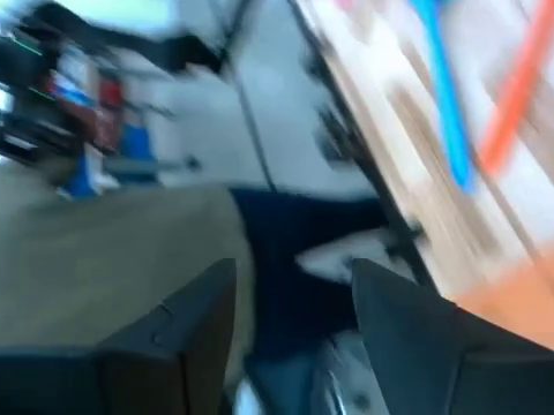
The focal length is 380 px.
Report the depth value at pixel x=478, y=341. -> 6 cm.
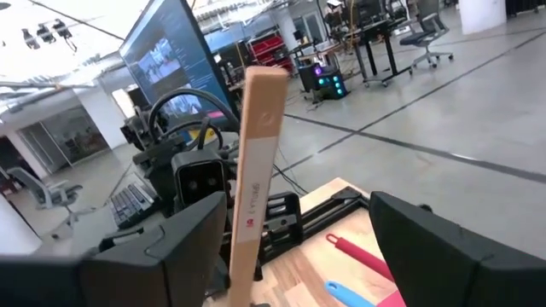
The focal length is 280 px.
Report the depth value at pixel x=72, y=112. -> 467 cm.
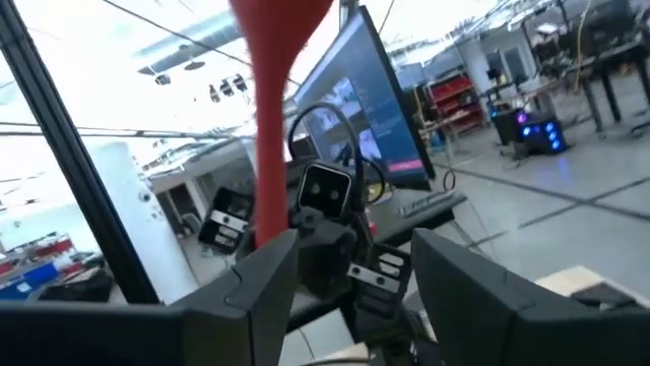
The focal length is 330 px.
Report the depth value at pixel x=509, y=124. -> 462 cm.
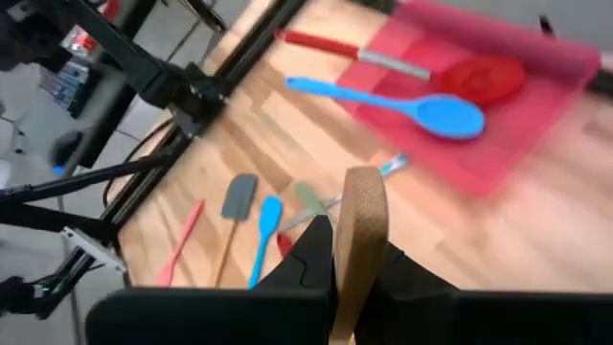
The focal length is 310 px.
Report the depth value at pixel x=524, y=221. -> 34 cm.
